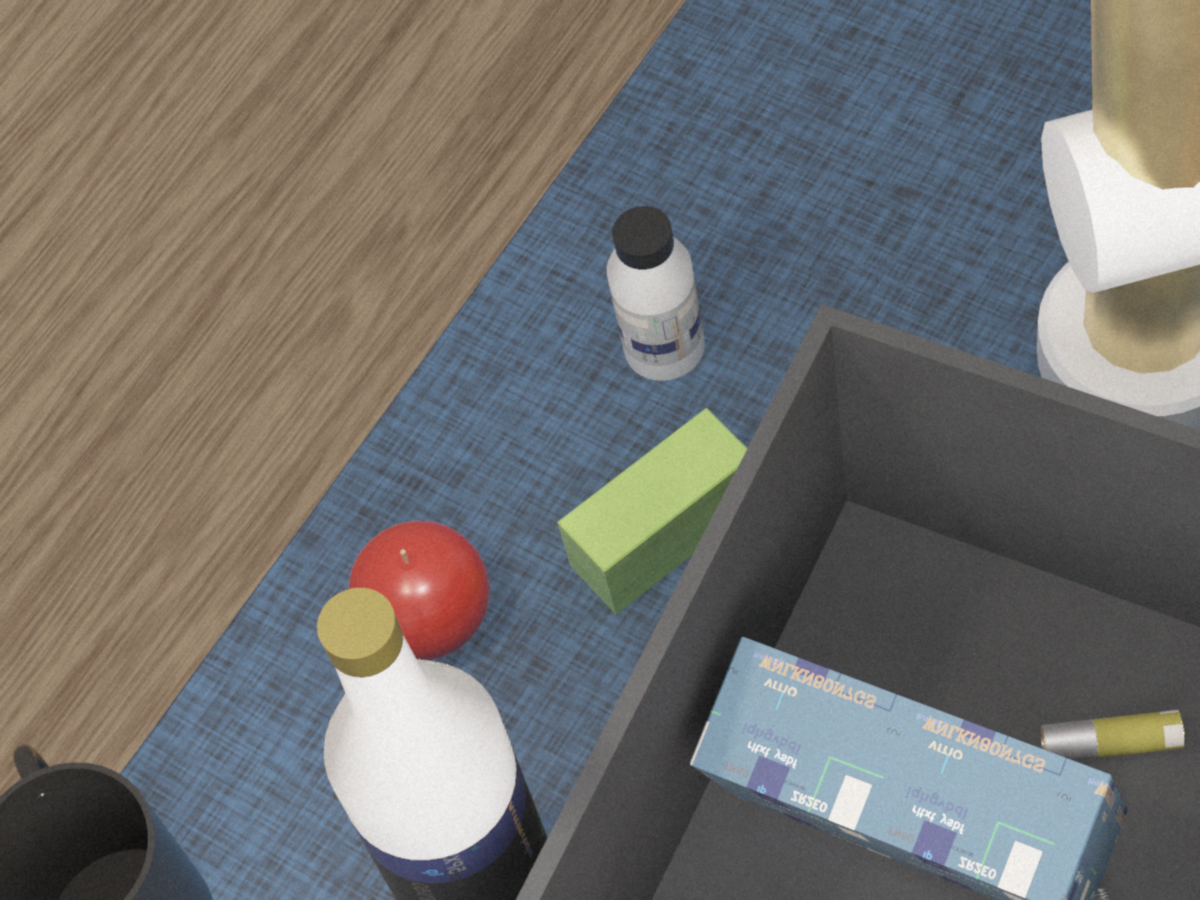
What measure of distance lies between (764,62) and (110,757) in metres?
1.098

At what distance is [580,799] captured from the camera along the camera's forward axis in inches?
41.99

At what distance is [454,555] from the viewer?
126.0cm

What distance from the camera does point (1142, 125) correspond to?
1132 mm

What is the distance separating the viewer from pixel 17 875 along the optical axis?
1.205 meters

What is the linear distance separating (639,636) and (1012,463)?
215mm

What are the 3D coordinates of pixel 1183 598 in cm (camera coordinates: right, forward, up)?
(28.1, 123.4, -7.2)

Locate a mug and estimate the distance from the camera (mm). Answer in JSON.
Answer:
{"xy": [86, 838], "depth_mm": 1240}

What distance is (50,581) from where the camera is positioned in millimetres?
2383

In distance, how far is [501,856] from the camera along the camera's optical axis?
1113mm

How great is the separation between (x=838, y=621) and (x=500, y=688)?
0.173 meters

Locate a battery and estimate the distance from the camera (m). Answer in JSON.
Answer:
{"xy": [1114, 735], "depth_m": 1.210}

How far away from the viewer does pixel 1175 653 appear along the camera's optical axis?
1246 mm

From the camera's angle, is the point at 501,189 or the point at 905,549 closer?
the point at 905,549

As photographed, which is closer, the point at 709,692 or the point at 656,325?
the point at 709,692

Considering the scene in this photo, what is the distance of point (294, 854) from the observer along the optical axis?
1.255 metres

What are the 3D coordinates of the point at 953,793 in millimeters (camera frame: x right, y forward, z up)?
(152, 1101, -148)

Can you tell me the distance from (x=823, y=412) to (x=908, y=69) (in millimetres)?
317

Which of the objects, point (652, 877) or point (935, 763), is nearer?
point (935, 763)
